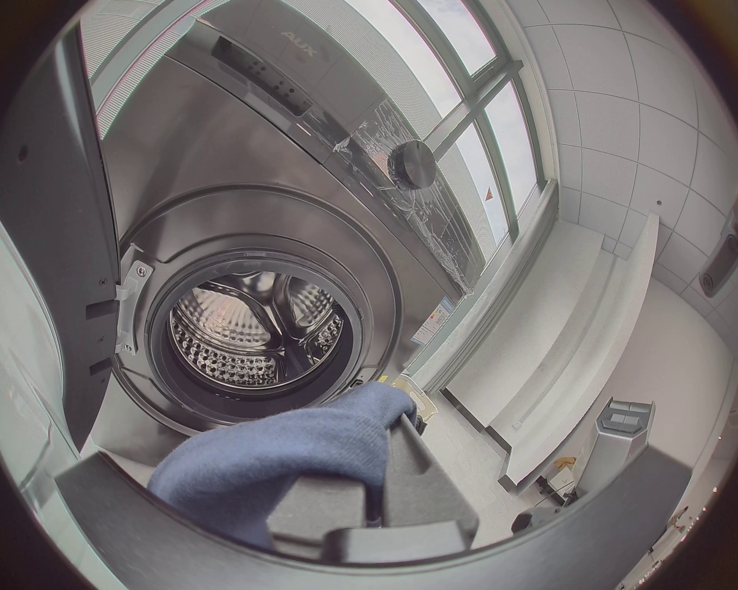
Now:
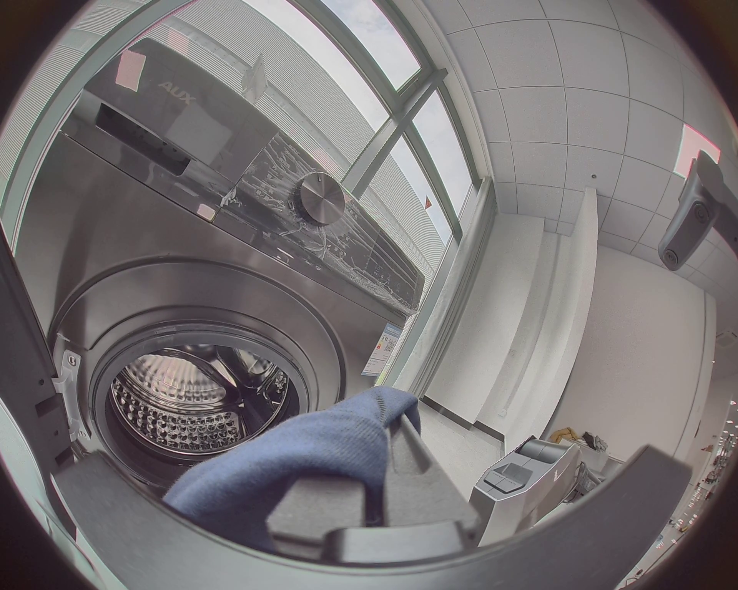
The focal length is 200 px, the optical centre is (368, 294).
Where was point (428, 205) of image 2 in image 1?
[488, 198]
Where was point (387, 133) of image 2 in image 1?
[457, 117]
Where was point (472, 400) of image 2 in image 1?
[490, 403]
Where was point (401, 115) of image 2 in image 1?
[474, 101]
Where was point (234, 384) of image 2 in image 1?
[280, 331]
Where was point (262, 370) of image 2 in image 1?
[307, 324]
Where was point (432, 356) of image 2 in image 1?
[463, 350]
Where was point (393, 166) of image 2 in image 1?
[457, 153]
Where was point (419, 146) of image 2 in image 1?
[489, 135]
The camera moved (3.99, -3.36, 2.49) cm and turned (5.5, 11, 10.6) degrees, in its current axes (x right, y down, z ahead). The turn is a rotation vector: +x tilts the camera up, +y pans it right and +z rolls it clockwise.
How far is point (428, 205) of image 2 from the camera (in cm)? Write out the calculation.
In image 1: (488, 198)
Lens distortion: too large to triangulate
Estimated depth ≈ 164.2 cm
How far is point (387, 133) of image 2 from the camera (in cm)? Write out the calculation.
In image 1: (457, 117)
Lens distortion: too large to triangulate
Estimated depth ≈ 102.9 cm
